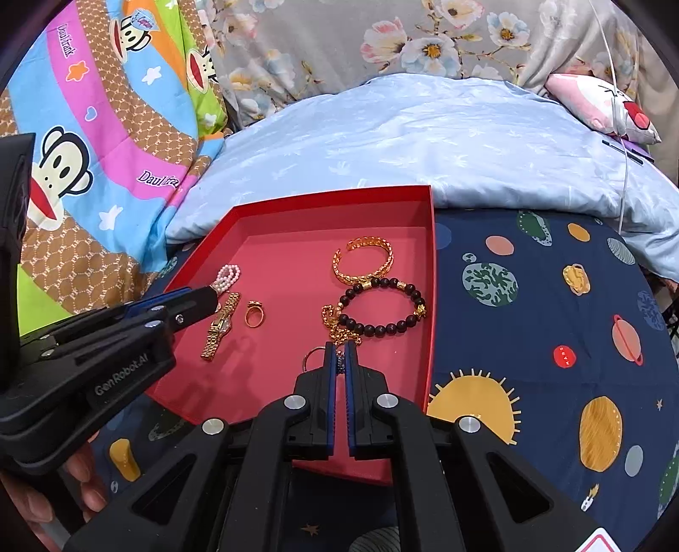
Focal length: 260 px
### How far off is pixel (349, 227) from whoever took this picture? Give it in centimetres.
28.6 cm

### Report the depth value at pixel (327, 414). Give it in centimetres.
7.6 cm

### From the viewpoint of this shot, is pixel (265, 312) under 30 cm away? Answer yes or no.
Yes

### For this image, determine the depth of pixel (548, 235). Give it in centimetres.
21.5 cm

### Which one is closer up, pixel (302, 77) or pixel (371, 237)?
Pixel (371, 237)

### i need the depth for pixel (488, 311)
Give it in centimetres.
17.7 cm

